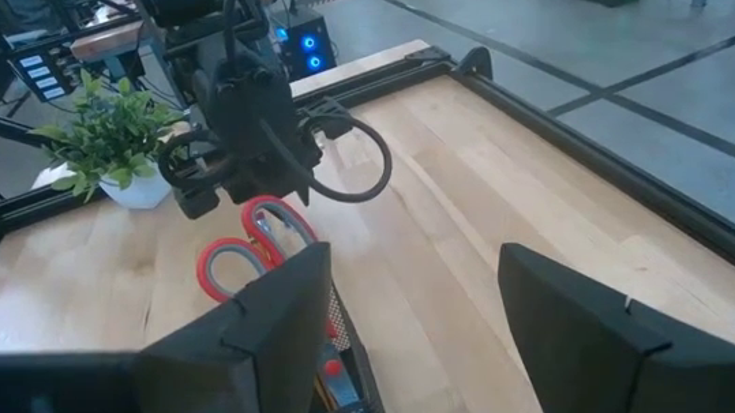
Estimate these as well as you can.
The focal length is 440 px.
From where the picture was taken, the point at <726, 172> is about 1.449 m away.
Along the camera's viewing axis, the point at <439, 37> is 2.977 m out.
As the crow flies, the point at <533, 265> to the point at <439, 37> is 3.146 m.
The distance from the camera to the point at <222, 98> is 0.289 m.
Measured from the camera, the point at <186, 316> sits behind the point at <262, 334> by 0.368 m.
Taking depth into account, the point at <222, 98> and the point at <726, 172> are 1.746 m apart.
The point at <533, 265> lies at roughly 0.088 m from the camera.
